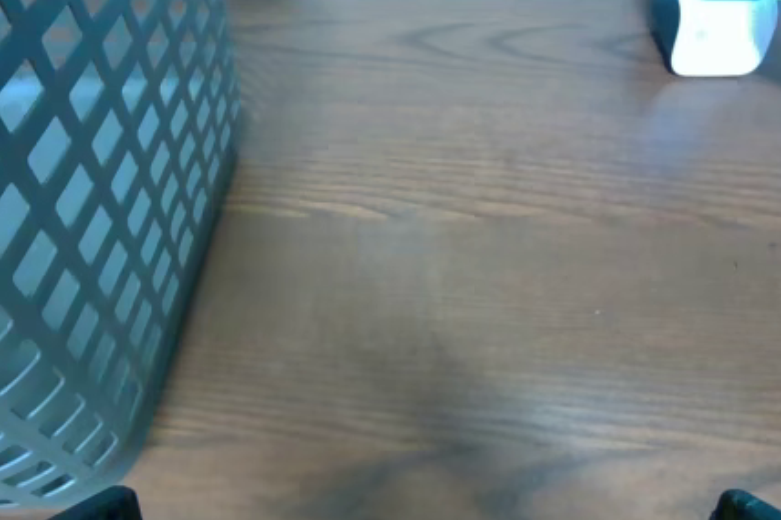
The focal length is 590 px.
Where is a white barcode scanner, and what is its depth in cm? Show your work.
Location: (714, 17)
Endpoints: (656, 30), (774, 30)
Span in pixels = 774 - 656 = 118 px
Physical span ≈ 10.3 cm
Distance = focal length × physical span / span in pixels = 590 × 10.3 / 118 = 51.5 cm
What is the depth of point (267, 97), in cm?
53.6
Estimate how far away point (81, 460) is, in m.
0.279
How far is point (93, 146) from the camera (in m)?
0.255
